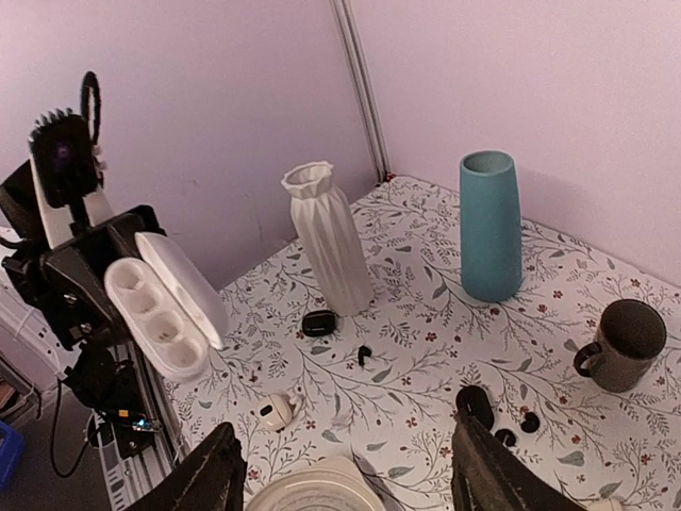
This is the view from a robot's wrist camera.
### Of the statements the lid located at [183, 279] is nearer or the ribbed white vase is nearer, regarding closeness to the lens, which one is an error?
The ribbed white vase is nearer.

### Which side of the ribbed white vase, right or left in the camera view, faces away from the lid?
Right.

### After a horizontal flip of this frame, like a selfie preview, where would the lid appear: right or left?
Right.

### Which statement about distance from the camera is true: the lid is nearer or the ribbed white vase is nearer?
The lid is nearer.

